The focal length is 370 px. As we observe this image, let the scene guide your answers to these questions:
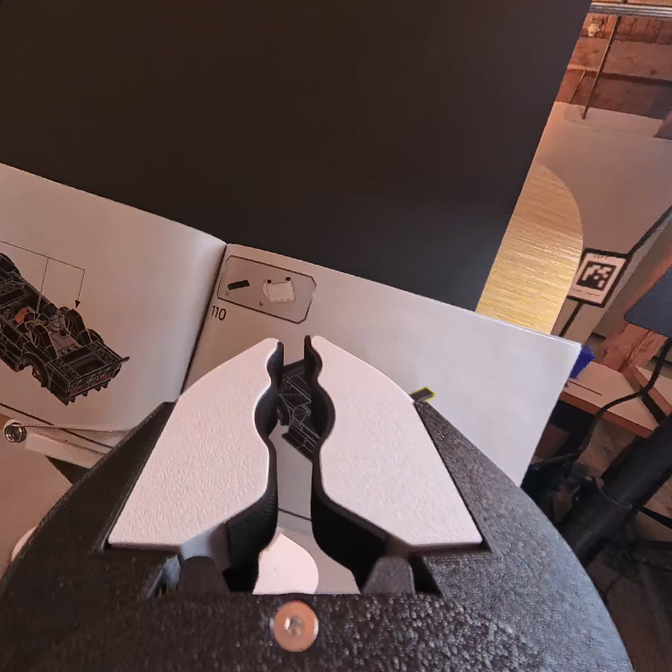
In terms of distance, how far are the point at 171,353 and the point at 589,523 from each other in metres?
0.391

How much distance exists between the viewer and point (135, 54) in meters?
0.188

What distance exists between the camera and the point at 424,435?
0.087 m

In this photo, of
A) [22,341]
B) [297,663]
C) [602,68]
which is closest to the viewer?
[297,663]

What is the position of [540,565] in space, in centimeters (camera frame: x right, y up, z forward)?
(3.3, -3.8, 6.1)

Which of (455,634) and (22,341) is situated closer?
(455,634)

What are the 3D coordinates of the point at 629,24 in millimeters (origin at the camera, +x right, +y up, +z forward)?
(2722, 2894, 4132)

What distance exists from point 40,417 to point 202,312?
10.4cm

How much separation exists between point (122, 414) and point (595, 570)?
6.582ft

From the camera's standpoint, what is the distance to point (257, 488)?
0.227 feet

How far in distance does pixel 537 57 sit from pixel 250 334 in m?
0.199

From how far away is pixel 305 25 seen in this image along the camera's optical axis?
0.196 m

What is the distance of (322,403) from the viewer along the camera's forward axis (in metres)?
0.096

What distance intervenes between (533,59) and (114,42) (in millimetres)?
209

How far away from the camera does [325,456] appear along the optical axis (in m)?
0.078

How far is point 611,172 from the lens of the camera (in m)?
5.055

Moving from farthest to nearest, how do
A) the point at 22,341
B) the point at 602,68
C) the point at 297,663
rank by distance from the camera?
the point at 602,68 > the point at 22,341 > the point at 297,663

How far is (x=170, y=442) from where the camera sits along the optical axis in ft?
0.256

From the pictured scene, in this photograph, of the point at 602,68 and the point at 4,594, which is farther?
the point at 602,68

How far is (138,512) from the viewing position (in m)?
0.062

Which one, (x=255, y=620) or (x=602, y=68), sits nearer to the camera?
(x=255, y=620)

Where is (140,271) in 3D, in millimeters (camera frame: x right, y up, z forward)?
(-98, 31, 179)

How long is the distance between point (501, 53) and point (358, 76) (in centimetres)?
7.2
